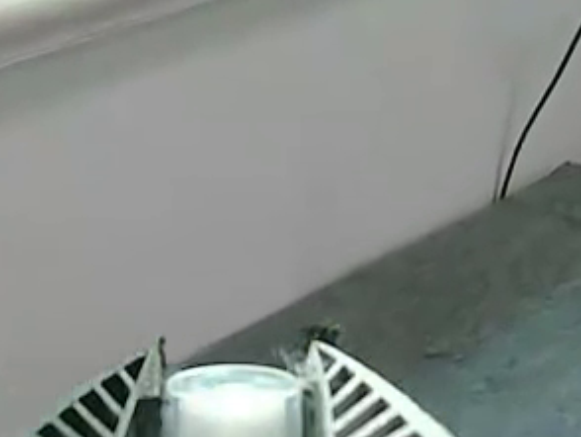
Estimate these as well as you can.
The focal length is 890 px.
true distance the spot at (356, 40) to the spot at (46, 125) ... 20.4 cm.
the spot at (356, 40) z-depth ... 54.4 cm.
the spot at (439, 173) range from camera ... 65.2 cm.
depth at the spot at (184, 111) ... 48.3 cm.
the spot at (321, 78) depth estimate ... 53.9 cm.
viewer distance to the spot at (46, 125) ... 43.2 cm.
